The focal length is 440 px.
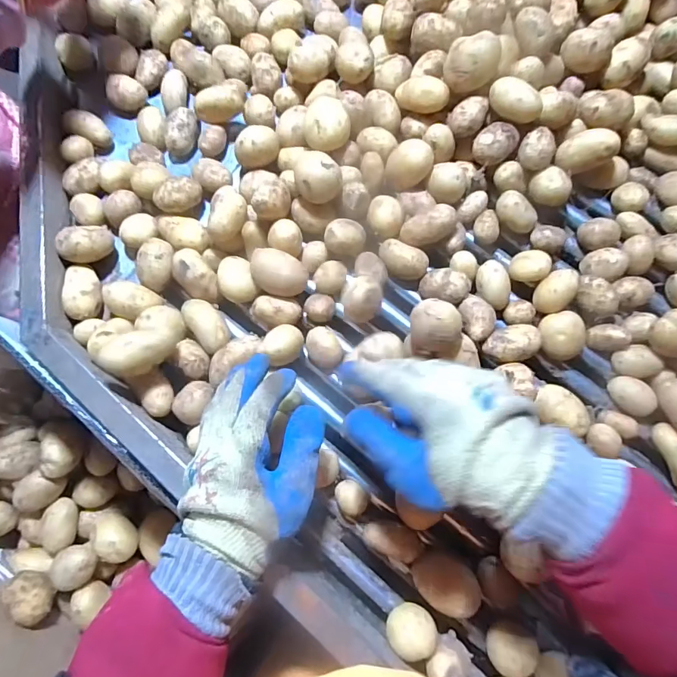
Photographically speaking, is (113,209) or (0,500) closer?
(113,209)

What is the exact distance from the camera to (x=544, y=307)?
17.72 inches

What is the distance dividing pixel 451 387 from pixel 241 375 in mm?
176

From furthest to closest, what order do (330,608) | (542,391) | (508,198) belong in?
(508,198)
(542,391)
(330,608)

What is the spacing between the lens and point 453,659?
1.190ft

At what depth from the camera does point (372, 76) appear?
518 millimetres

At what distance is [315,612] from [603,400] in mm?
334

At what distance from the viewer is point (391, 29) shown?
0.51 meters

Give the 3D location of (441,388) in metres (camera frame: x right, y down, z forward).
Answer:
(0.068, 0.033, 0.294)

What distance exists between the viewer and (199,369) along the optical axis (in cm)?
44.3

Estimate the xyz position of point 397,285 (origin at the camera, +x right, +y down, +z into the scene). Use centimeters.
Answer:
(6.4, -5.7, 47.6)

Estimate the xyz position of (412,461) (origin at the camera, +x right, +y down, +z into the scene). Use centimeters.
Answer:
(4.8, 8.0, 29.1)

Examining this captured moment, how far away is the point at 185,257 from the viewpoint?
1.506 ft

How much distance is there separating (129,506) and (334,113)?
554mm

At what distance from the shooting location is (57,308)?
0.45 meters

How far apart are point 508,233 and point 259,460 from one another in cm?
35.7

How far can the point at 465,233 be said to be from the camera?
483 millimetres

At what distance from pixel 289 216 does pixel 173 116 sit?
0.19 metres

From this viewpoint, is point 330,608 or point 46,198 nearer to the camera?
point 330,608

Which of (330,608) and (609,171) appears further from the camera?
(609,171)

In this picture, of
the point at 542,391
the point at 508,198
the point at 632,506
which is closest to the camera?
the point at 632,506

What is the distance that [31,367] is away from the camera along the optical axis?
0.43 metres

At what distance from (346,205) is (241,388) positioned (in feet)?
0.74
